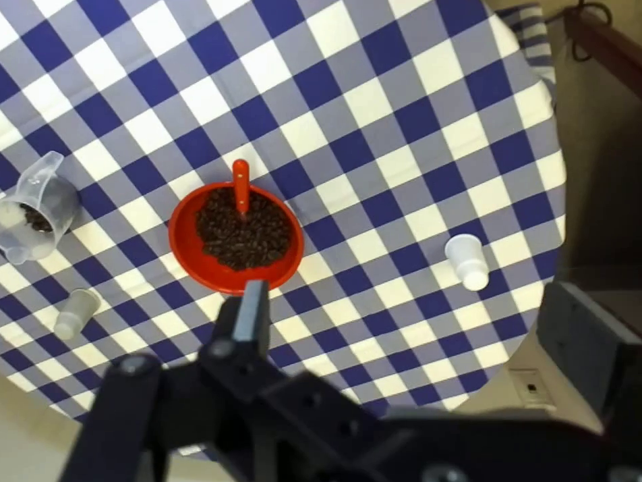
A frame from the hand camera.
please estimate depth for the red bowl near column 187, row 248 61.6 cm.
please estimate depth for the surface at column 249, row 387 10.0 cm.
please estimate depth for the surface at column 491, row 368 74.6 cm.
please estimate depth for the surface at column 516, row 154 57.1 cm.
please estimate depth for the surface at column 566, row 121 125.8 cm.
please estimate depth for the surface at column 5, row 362 81.0 cm.
